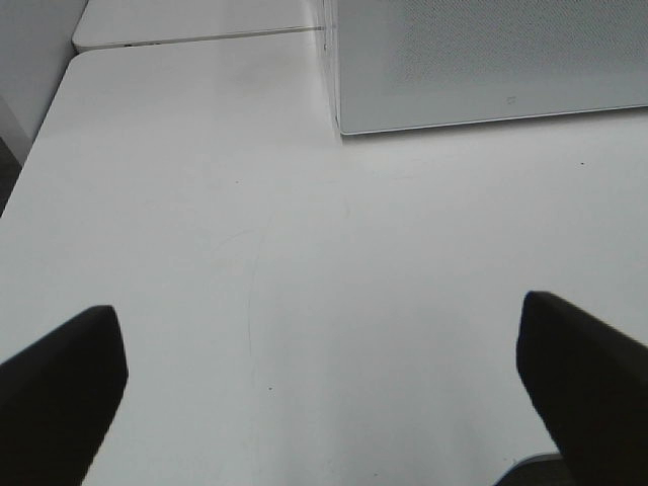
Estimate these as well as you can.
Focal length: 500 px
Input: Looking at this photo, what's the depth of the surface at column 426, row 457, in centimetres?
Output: 34.2 centimetres
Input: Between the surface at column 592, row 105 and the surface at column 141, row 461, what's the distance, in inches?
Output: 21.1 inches
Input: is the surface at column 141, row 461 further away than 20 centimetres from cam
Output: yes
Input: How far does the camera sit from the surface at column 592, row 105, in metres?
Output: 0.534 metres
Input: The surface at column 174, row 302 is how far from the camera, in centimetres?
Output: 43.2 centimetres
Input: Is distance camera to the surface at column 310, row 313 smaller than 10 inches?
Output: no
